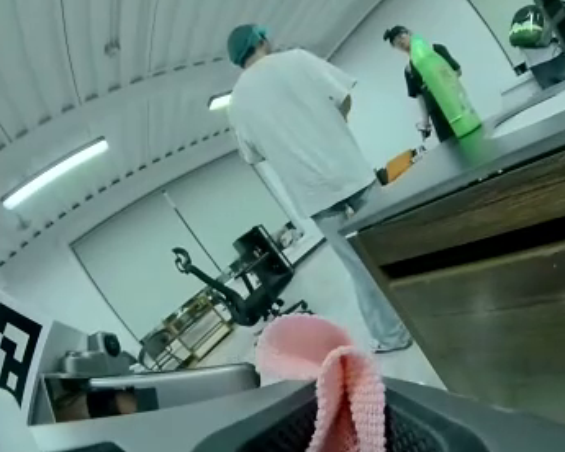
distance to the spot at (167, 122) minus distance to the green bottle at (442, 87) (feet) = 10.0
farthest of the spot at (326, 49) and the spot at (264, 305) = spot at (326, 49)
the spot at (136, 144) camera depth (feet) = 11.1
